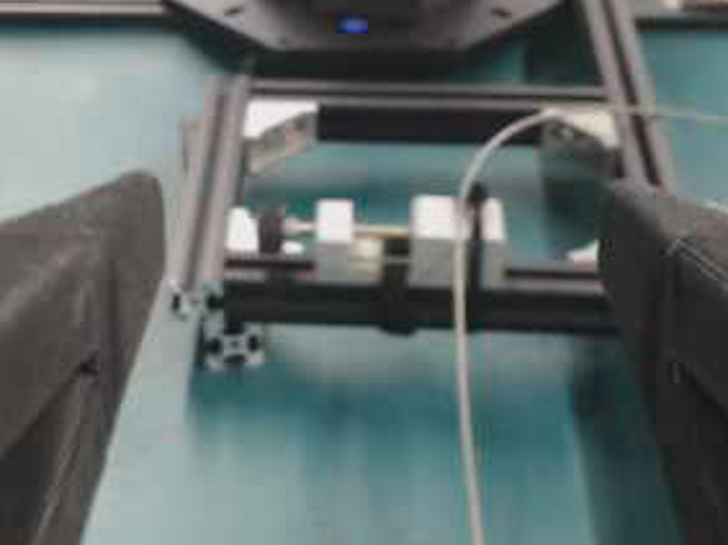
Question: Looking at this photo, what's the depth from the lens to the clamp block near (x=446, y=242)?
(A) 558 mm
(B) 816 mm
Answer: (A)

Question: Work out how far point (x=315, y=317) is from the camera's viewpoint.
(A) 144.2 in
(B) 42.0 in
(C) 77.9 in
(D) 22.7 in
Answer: (D)

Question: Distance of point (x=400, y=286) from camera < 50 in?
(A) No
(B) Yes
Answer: (B)

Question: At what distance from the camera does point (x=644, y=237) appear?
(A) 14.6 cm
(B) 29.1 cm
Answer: (A)

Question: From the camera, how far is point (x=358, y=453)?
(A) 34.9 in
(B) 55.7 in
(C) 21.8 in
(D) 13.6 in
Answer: (C)

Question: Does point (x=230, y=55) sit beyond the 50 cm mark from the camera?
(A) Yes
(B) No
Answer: (A)

